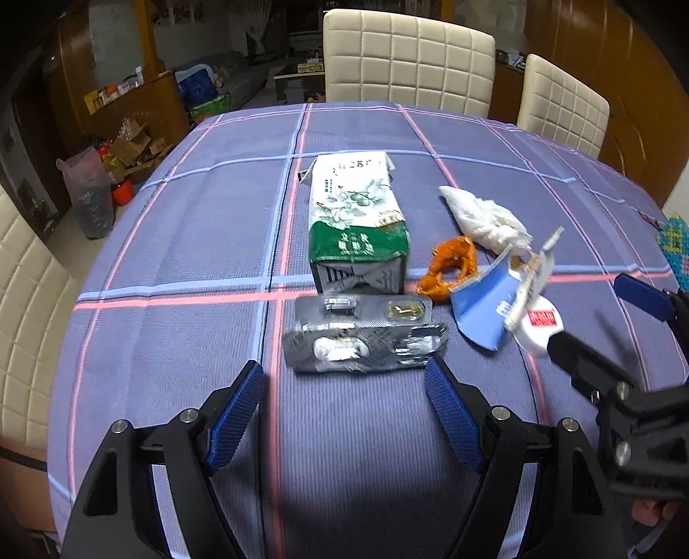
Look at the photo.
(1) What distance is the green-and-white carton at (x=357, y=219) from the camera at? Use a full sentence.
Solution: The range from the camera to the green-and-white carton at (x=357, y=219) is 13.4 centimetres.
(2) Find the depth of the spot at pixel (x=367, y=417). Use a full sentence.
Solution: The range from the camera to the spot at pixel (x=367, y=417) is 11.5 centimetres.
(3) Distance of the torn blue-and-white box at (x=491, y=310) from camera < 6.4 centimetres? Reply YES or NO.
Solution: NO.
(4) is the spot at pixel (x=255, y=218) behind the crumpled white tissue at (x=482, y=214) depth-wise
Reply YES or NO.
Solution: YES.
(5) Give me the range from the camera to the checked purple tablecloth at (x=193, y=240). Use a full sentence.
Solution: Along the camera's viewing axis, the checked purple tablecloth at (x=193, y=240) is 17.9 centimetres out.
